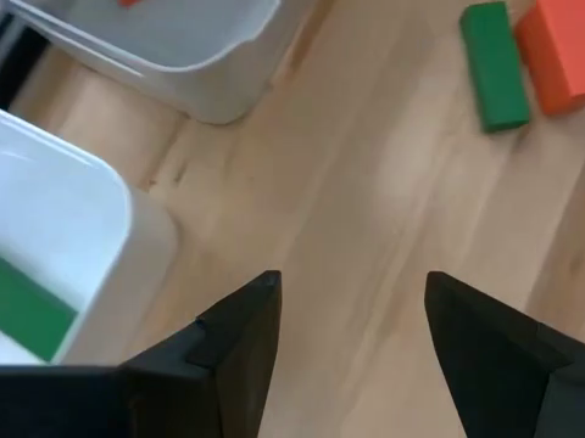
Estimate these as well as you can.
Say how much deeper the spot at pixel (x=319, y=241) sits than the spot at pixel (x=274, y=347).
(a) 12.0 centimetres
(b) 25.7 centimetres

a

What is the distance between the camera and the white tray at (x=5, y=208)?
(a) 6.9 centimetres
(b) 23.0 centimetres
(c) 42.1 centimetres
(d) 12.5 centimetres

b

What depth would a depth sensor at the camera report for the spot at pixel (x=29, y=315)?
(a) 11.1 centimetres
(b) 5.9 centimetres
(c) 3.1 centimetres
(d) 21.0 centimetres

d

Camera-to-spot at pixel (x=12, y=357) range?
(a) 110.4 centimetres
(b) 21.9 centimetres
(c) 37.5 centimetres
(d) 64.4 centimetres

b

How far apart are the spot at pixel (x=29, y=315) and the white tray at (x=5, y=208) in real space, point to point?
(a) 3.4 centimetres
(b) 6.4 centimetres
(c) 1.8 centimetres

b

